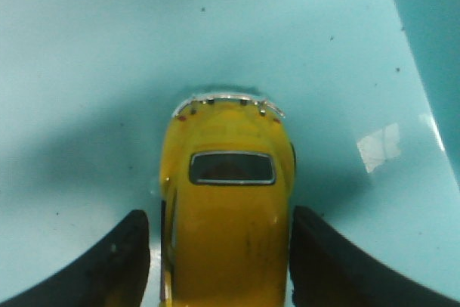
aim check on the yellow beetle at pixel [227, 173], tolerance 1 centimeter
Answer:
No.
